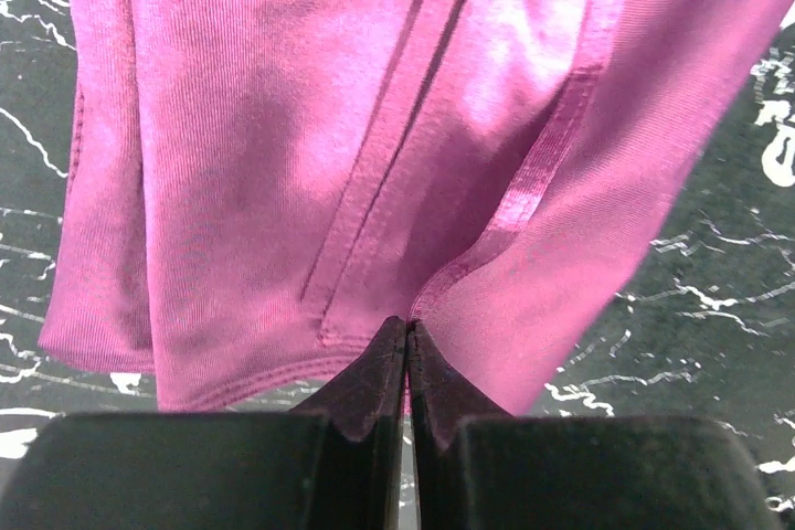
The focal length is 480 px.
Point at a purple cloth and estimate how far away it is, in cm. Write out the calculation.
Pixel: (358, 160)
Opposite edges: (66, 205), (669, 205)
Span in pixels = 669 - 66 = 603 px
True span ≈ 16.8 cm
Distance from the camera = focal length · true span / span in pixels = 480 · 16.8 / 603 = 13.4 cm
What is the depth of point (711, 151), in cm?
15.6
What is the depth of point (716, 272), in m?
0.183
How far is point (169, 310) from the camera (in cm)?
13.0
